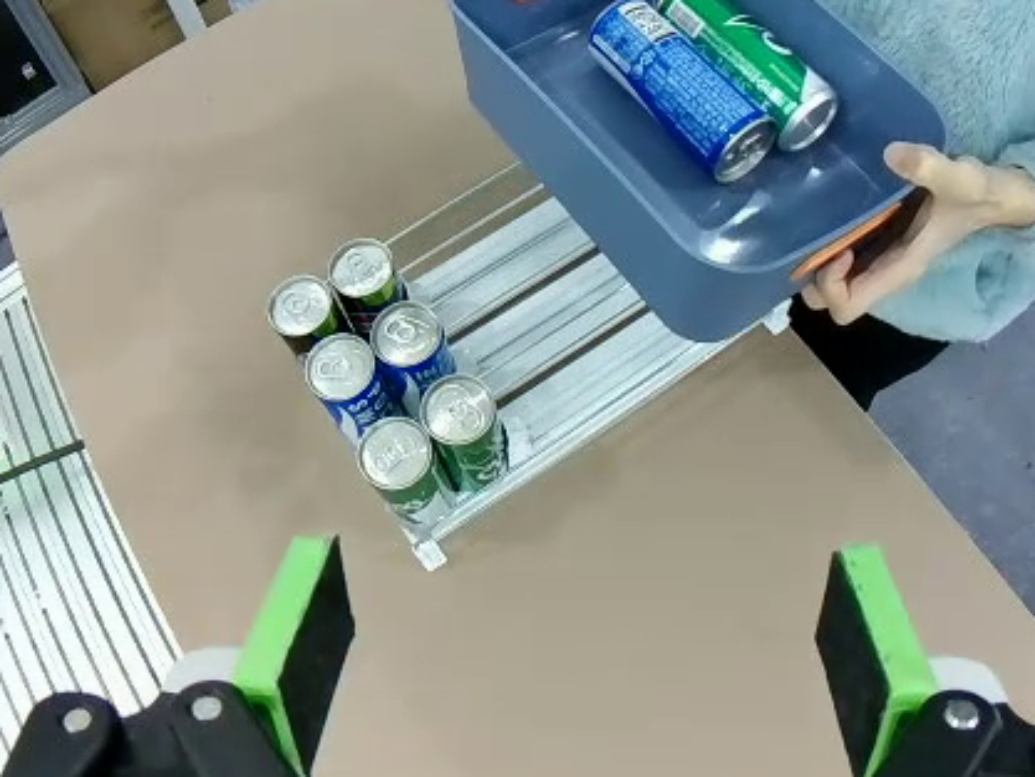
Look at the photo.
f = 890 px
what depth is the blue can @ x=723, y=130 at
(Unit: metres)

Roughly 0.511 metres from the viewpoint.

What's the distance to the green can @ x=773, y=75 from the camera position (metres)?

Maybe 0.528 metres.

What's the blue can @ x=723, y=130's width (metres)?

0.048 metres wide.

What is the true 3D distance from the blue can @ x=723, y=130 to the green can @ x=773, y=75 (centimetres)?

My estimate is 5.6 centimetres.

